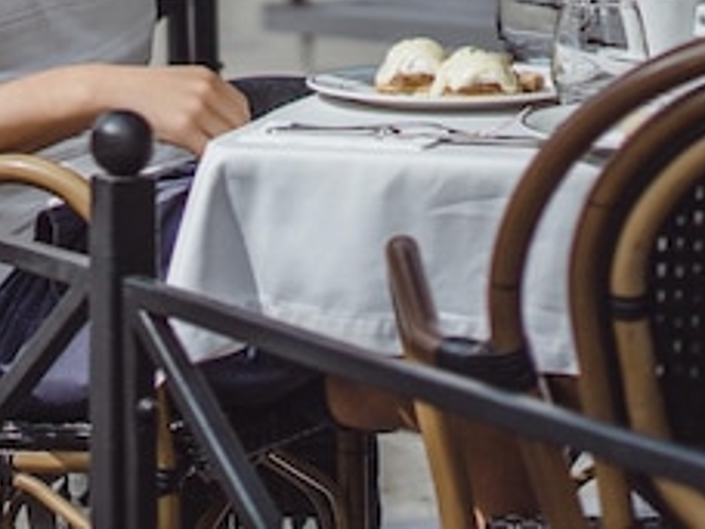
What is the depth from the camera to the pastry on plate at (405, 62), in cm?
384.8
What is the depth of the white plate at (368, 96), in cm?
379.7
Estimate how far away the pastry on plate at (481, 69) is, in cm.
381.8
